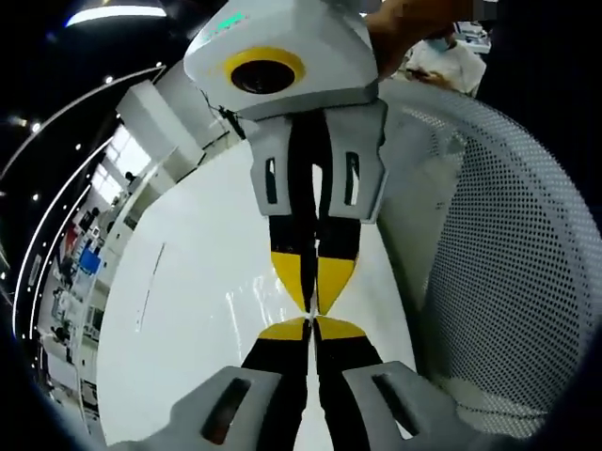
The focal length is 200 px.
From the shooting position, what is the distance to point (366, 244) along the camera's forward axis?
0.246 meters

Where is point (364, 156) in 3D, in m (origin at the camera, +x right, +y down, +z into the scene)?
(0.029, -0.035, 0.093)

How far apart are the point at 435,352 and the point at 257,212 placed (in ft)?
1.215

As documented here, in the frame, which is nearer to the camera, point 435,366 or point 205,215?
point 435,366

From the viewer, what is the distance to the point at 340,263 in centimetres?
11.3

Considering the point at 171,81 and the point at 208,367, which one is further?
the point at 171,81

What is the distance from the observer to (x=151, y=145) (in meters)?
3.012

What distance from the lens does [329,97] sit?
0.258ft

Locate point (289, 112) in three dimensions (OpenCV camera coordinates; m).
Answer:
(-0.009, -0.062, 0.096)

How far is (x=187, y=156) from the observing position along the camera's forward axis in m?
3.457

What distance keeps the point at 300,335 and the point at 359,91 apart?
0.377ft

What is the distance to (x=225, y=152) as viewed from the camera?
760mm

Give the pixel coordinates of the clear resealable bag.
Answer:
[272,305]

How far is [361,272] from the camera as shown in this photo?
22.8 cm

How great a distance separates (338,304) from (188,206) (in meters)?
0.617

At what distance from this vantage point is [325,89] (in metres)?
0.069

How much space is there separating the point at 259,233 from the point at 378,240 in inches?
8.14

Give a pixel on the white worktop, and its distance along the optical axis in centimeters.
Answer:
(189, 282), 36.3 centimeters

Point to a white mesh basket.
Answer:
(508, 244)

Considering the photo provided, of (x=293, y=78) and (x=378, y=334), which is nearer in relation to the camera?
(x=293, y=78)
